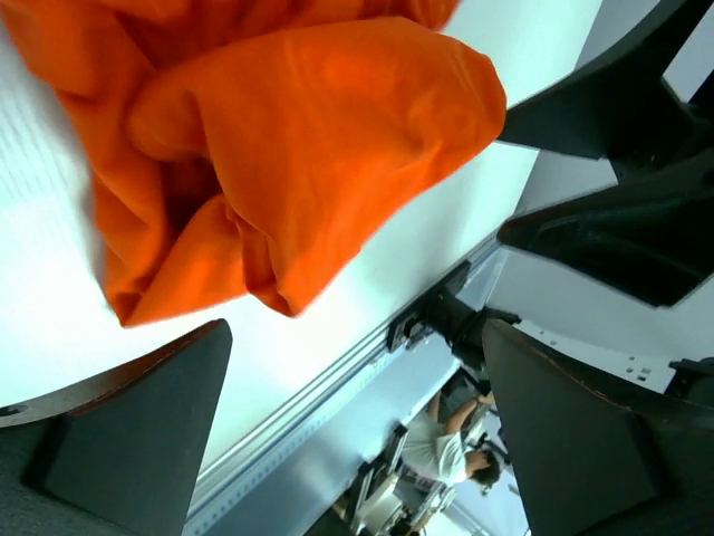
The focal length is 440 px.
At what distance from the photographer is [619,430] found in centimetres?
6.9

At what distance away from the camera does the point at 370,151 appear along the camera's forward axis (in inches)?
7.22

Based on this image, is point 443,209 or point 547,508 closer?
point 547,508

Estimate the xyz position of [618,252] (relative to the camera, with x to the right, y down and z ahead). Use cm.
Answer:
(11.8, -1.4, 18.0)

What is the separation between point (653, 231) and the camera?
169 mm

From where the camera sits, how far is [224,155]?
0.497ft

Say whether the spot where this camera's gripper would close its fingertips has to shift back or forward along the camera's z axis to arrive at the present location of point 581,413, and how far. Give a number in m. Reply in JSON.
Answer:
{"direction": "back", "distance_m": 0.069}

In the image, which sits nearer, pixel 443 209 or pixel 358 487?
pixel 443 209

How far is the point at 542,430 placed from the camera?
99 mm

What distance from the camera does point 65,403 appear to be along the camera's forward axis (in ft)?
0.26

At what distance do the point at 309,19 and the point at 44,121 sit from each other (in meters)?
0.12

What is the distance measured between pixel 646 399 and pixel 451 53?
178 millimetres

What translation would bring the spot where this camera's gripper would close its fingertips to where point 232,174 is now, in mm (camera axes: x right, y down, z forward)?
(-37, -56, 4)

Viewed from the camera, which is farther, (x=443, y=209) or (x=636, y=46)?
(x=443, y=209)

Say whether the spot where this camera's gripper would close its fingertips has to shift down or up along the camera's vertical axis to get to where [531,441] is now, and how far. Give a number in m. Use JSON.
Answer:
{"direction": "down", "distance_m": 0.021}

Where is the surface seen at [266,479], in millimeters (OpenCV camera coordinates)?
(-98, 255, 578)

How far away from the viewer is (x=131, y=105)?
0.16 m

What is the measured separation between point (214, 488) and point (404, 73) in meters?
0.46

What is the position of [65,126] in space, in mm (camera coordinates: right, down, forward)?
(-113, -65, 179)

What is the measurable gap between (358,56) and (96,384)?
0.501 ft

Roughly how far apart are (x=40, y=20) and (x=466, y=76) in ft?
0.56

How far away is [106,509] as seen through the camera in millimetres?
79

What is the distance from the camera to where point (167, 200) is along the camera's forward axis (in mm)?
196

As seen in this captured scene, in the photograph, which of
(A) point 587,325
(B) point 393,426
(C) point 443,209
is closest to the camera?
(C) point 443,209

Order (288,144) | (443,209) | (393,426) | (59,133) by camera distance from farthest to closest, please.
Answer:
1. (393,426)
2. (443,209)
3. (59,133)
4. (288,144)

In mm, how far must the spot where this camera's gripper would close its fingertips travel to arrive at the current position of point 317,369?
368
